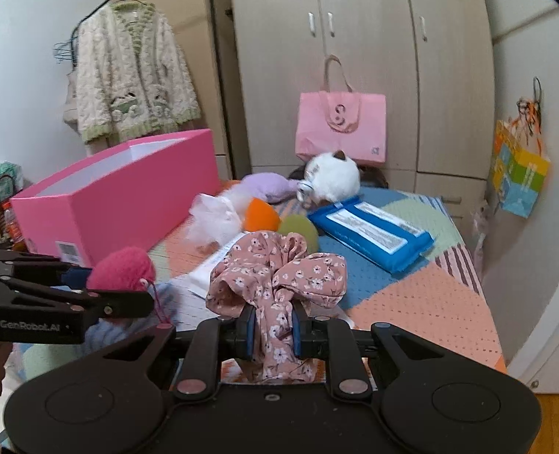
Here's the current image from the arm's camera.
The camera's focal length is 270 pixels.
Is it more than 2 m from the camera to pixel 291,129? No.
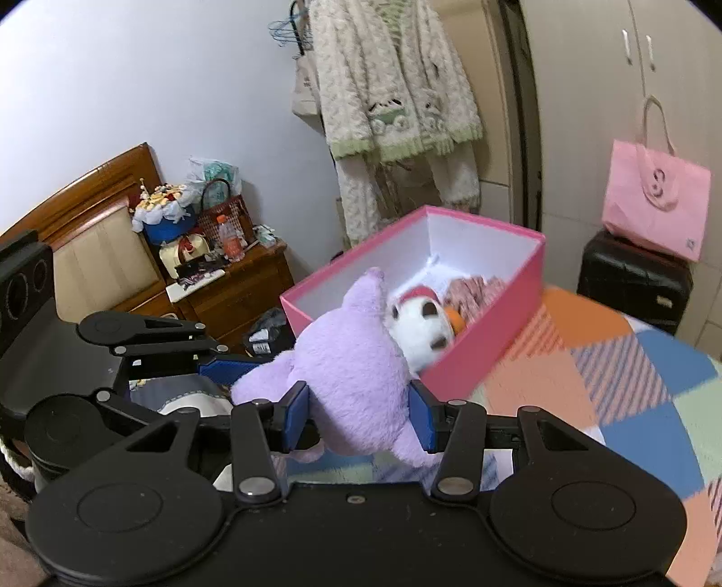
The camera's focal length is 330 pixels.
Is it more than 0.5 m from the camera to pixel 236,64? Yes.
